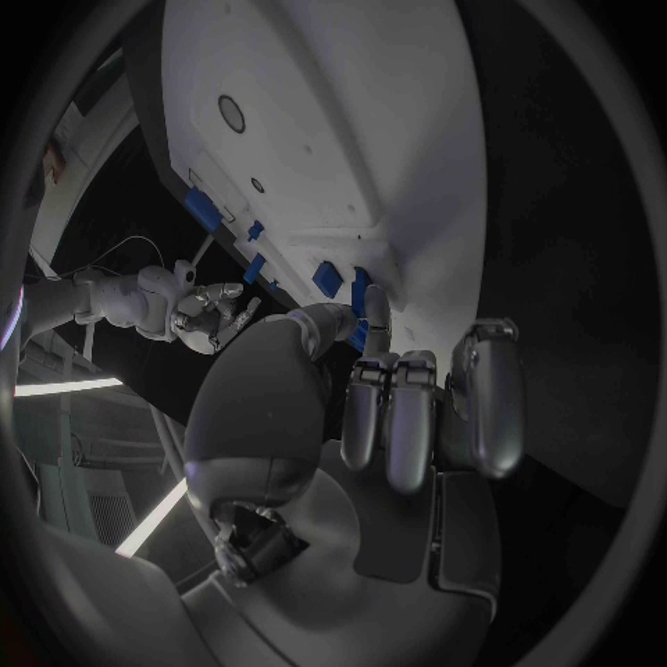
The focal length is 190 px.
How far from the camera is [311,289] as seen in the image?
275mm

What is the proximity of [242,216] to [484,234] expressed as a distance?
0.25m

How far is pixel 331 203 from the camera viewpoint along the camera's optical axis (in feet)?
0.30

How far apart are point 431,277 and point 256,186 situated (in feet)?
0.44

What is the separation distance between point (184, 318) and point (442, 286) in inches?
14.43

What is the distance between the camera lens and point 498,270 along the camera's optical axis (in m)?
0.07

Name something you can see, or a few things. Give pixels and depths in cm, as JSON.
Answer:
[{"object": "small blue peg", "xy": [361, 298], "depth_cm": 12.7}]

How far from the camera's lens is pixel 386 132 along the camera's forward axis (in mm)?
52

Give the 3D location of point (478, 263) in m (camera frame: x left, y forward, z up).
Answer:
(-0.065, 0.070, 0.026)

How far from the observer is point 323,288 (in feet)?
0.51

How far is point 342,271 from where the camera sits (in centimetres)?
14.8

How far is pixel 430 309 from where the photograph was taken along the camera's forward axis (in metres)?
0.12

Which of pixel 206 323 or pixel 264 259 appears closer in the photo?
pixel 264 259

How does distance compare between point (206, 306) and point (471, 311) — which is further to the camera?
point (206, 306)

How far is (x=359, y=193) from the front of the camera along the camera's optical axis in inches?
2.96

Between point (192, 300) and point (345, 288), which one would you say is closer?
point (345, 288)

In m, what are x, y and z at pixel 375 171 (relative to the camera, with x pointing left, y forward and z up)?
(-0.017, 0.069, 0.057)

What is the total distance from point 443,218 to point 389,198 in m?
0.03
